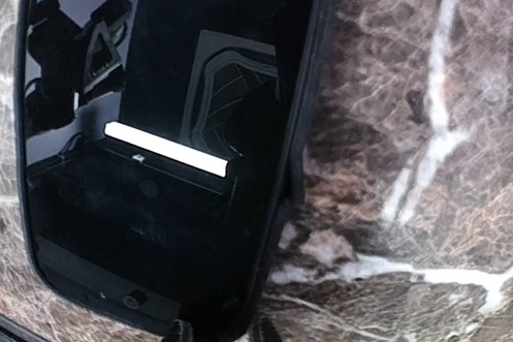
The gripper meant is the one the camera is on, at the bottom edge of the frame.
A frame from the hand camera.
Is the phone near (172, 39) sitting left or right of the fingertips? Left
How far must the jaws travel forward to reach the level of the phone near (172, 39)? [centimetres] 1.4 centimetres
